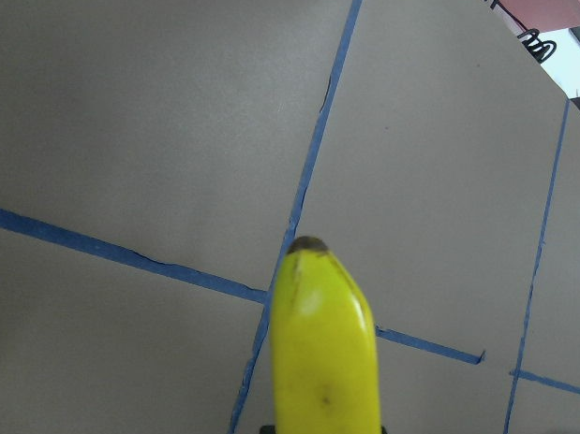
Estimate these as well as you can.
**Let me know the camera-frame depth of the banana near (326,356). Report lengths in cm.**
12 cm

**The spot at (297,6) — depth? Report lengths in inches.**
14 in

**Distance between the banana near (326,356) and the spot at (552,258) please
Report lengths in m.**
0.60 m

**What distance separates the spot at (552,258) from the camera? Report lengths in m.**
0.60 m

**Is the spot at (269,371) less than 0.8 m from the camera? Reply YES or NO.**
YES

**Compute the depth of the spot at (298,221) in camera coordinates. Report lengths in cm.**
36 cm

